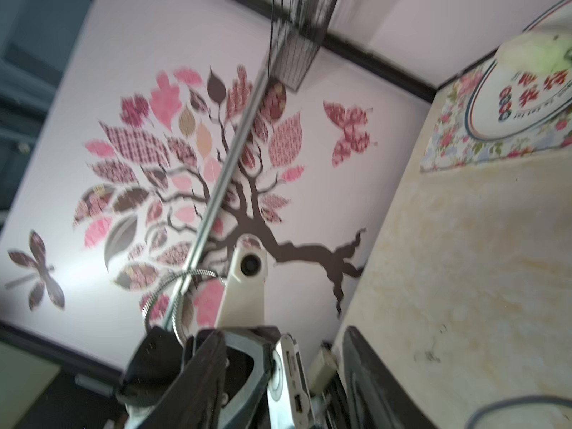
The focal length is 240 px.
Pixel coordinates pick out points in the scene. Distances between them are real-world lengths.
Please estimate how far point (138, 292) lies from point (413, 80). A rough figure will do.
94 centimeters
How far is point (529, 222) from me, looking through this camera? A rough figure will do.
It's roughly 29 centimeters from the lens.
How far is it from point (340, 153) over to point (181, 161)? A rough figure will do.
My estimate is 45 centimeters.
